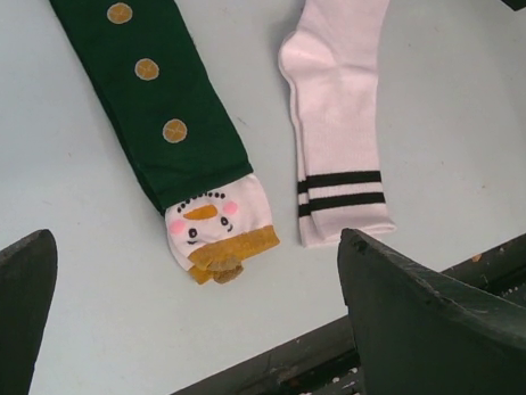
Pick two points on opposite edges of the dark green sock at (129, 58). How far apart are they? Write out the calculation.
Real span ≈ 7.9 cm
Edges: (91, 78), (187, 31)
Apparent span = √((187 - 91)² + (78 - 31)²) = 107 px
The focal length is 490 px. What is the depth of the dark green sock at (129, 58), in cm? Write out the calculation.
Distance from the camera = focal length · real span / apparent span = 490 · 7.9 / 107 = 36.2 cm
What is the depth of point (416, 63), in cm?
44.4
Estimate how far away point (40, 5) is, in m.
0.335
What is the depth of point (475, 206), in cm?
44.6
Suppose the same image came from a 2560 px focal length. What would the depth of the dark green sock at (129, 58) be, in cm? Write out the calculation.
Distance from the camera = focal length · real span / apparent span = 2560 · 7.9 / 107 = 189.0 cm
